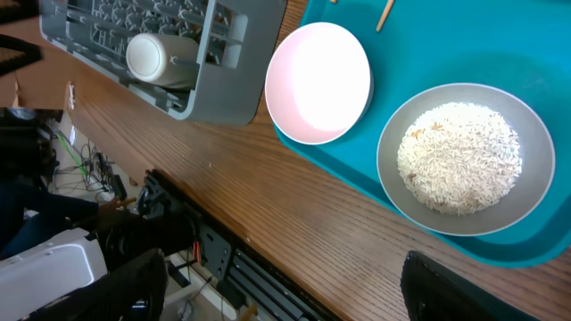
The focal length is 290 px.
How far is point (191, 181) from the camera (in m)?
0.498
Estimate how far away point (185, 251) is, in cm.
47.7
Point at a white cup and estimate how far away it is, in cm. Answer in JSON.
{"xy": [153, 49], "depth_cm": 34.0}
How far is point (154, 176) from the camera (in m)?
0.532
